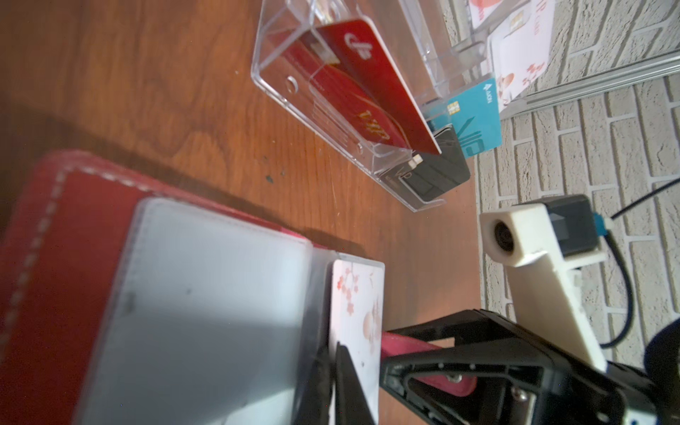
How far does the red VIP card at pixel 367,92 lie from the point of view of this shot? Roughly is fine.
About 10 centimetres from the camera.
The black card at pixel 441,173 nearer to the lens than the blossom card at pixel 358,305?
Nope
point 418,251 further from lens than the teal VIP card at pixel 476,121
Yep
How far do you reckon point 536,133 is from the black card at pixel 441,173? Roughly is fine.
Roughly 70 centimetres.
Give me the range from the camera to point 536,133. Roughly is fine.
Estimated at 66 centimetres.
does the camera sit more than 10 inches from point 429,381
Nope
